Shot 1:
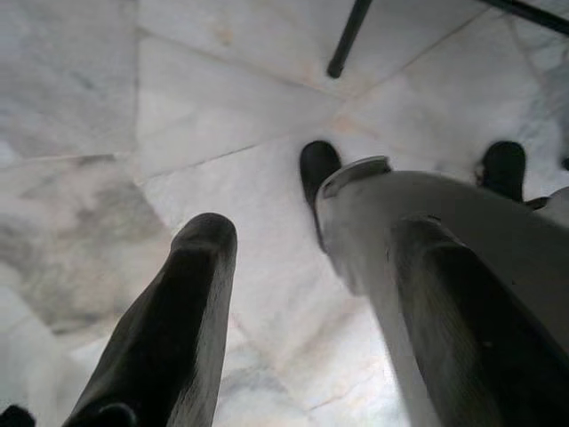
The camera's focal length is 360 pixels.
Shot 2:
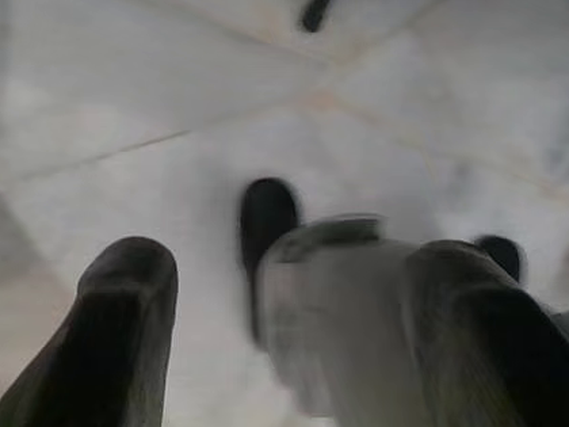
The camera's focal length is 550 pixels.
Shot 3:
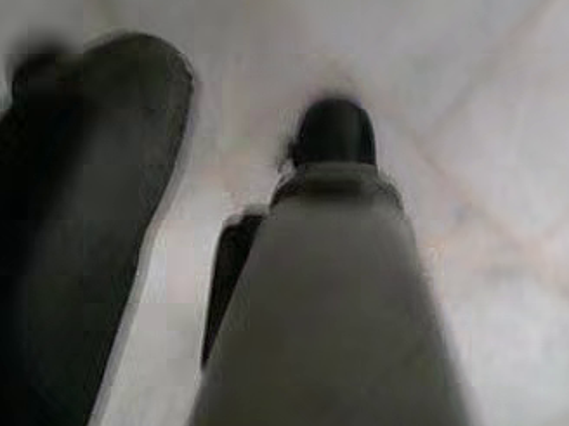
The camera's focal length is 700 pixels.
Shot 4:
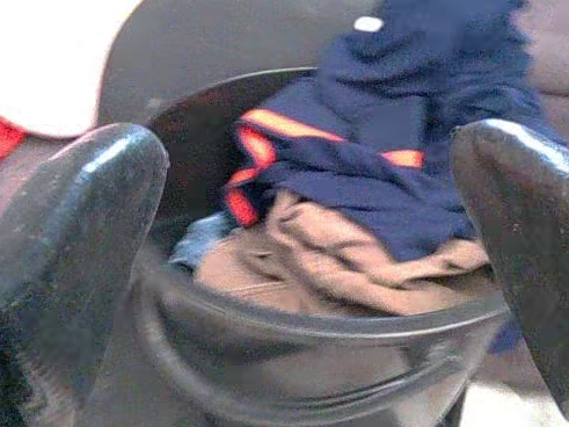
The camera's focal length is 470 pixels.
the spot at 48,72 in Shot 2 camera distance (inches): 22.3
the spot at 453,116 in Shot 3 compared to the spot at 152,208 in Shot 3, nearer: spot at 152,208 in Shot 3
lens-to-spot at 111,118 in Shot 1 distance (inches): 23.2
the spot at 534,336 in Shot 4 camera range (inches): 3.1
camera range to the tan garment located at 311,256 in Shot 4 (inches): 13.5
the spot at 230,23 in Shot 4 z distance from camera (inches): 18.9
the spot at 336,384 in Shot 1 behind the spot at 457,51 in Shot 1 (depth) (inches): 4.2
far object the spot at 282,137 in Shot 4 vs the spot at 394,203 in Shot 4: spot at 282,137 in Shot 4
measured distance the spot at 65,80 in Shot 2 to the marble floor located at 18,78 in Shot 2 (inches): 1.9
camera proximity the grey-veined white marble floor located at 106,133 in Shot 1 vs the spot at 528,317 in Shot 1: spot at 528,317 in Shot 1
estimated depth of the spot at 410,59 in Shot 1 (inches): 22.3
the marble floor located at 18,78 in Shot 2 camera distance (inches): 22.1
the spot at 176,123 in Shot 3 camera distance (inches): 4.2
